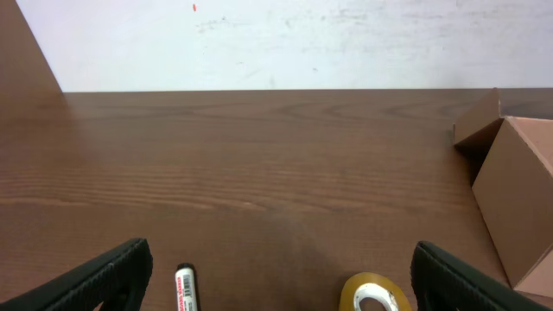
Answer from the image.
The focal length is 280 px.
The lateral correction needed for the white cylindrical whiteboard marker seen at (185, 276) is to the left.
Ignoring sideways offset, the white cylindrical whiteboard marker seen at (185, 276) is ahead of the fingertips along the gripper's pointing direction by 107mm.
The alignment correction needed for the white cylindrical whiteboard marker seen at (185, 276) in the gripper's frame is 83mm left and 135mm down.
